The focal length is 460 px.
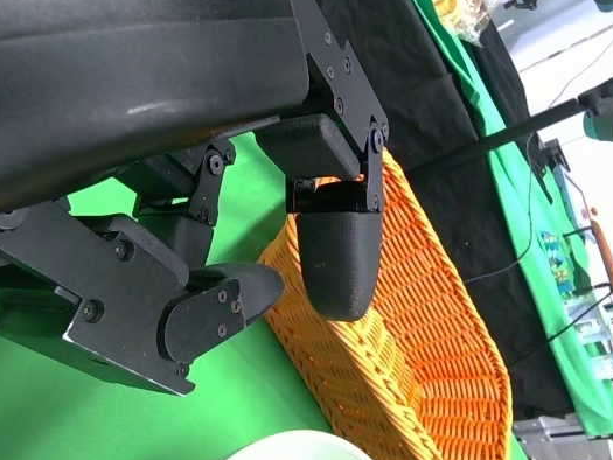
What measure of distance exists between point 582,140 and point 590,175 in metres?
0.142

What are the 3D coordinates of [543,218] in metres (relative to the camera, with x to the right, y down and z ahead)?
(0.507, -0.024, 0.962)

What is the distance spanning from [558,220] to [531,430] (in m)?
0.536

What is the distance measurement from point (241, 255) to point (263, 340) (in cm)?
6.4

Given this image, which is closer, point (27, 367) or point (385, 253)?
point (27, 367)

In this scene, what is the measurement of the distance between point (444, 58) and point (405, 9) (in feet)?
0.339

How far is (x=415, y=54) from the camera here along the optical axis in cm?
74.2

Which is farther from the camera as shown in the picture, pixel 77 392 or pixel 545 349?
pixel 545 349

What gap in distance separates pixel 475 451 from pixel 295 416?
181 mm

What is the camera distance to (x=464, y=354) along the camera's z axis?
0.452 m

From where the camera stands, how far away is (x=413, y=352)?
18.09 inches

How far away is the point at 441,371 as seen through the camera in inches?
18.15

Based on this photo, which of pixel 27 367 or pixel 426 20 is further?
pixel 426 20

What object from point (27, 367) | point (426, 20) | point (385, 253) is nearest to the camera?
point (27, 367)

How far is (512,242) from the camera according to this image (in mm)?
820

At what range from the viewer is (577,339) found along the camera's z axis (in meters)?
0.878

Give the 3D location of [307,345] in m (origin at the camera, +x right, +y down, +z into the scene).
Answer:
(0.001, 0.080, 0.318)

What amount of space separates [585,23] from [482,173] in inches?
43.86

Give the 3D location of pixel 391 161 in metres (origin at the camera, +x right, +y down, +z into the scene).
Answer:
(0.077, -0.062, 0.415)

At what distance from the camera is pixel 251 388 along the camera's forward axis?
0.307 meters

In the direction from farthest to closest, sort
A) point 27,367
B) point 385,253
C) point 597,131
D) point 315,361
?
point 597,131, point 385,253, point 315,361, point 27,367

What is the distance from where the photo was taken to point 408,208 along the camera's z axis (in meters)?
0.418

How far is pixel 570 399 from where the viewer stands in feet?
2.957
